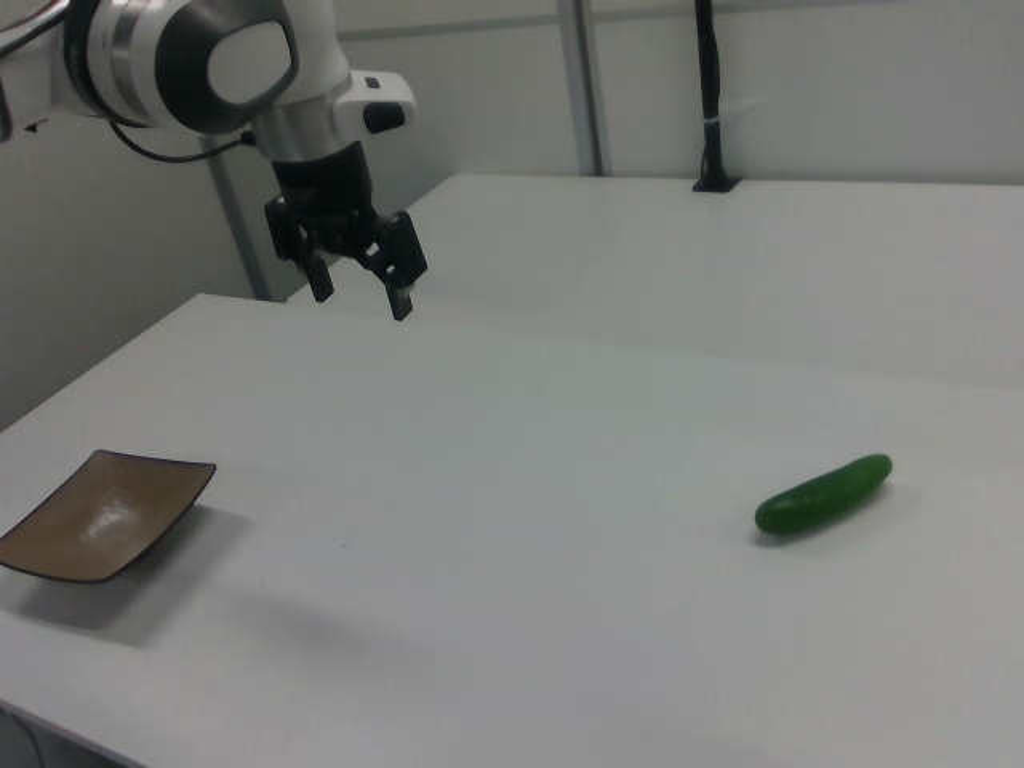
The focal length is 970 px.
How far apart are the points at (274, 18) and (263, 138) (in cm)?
11.6
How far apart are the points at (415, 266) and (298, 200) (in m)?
0.112
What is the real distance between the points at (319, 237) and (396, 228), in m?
0.078
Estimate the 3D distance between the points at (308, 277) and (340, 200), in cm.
12.5
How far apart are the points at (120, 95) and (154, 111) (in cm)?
2.9
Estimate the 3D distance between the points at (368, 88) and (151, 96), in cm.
18.0
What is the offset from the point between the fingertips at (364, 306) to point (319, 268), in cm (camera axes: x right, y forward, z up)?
-4.1, 0.0, 3.6
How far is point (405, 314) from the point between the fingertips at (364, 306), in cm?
5.5
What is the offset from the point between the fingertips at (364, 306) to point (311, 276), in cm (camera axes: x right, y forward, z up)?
-4.7, -0.7, 2.7
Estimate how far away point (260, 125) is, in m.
0.747
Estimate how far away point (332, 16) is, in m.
0.724
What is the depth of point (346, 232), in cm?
82.5
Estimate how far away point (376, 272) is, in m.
0.840
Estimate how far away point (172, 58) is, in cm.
62.4
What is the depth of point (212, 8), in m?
0.634
